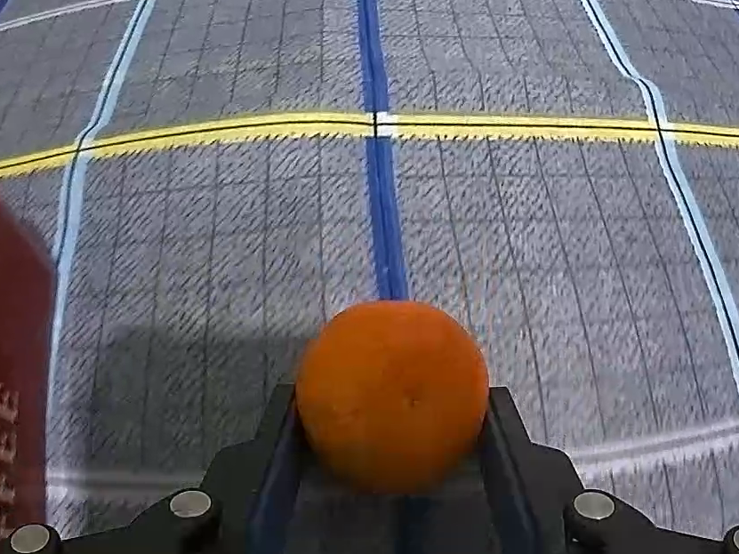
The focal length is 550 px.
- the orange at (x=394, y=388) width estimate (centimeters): 3.6
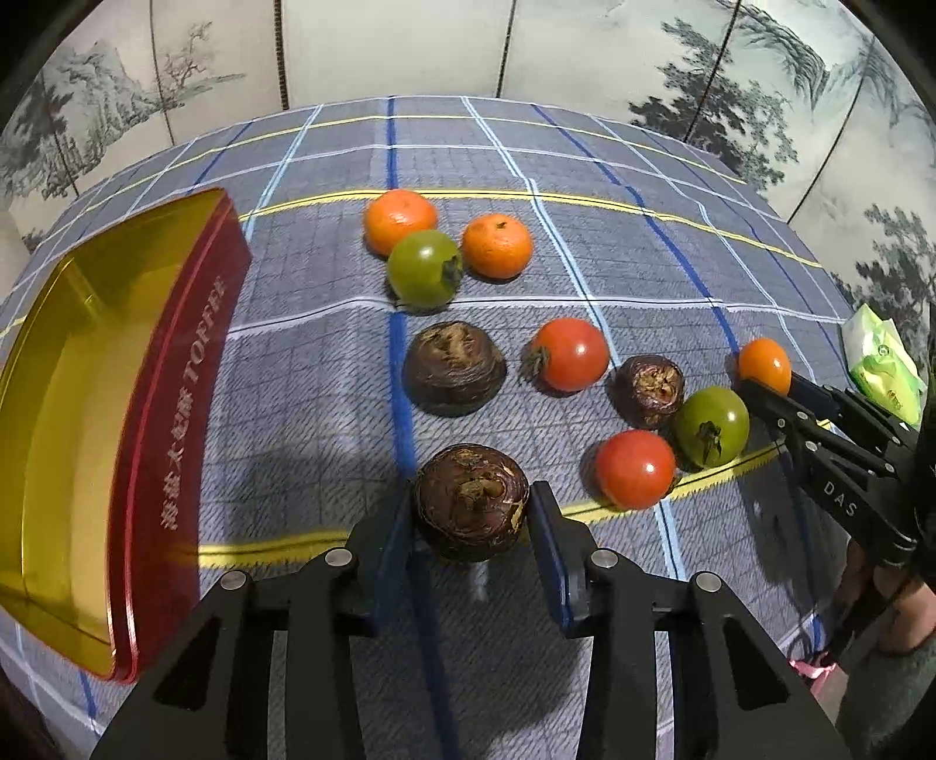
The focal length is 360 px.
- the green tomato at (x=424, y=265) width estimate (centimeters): 3.4
